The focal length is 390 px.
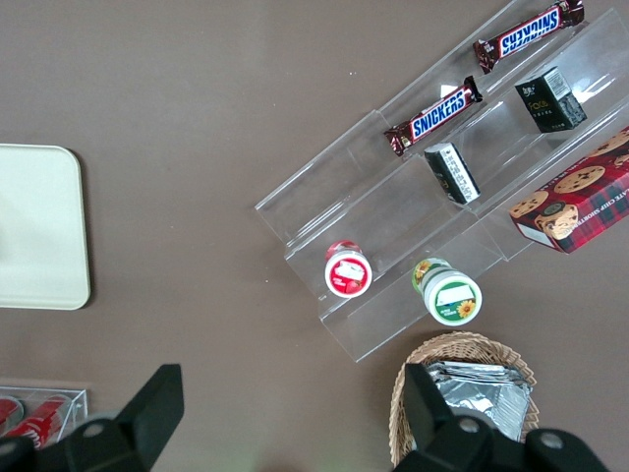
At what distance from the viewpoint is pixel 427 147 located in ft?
1.74

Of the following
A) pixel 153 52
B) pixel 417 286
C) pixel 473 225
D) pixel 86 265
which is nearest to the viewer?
pixel 417 286

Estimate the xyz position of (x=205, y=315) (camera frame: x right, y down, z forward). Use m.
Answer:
(-0.186, 0.133, 0.634)

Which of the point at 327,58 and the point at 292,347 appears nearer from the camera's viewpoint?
the point at 327,58

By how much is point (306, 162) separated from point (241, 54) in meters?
0.18

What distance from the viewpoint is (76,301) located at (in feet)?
2.04

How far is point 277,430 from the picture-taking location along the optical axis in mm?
673

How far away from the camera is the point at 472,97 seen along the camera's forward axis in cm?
48.7

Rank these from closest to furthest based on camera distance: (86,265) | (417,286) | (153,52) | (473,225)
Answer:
(417,286), (473,225), (153,52), (86,265)

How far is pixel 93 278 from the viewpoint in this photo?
0.62m

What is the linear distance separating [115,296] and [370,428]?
47.6 centimetres

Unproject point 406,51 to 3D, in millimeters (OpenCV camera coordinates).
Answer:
(122, -257, 555)

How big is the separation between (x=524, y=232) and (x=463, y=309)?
0.13 metres

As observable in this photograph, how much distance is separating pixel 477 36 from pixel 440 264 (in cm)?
34.1

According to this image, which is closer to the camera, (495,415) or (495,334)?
(495,415)

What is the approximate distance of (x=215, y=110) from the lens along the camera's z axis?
0.57 meters

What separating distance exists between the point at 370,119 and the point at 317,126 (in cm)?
7.7

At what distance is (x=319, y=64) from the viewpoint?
556 millimetres

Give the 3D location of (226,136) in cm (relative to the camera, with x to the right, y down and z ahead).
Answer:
(-13.9, -14.3, 57.7)

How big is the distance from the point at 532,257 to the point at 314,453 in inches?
19.34

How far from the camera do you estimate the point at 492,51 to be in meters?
0.51

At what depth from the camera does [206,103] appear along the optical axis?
56.7 cm

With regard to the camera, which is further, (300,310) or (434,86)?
(300,310)
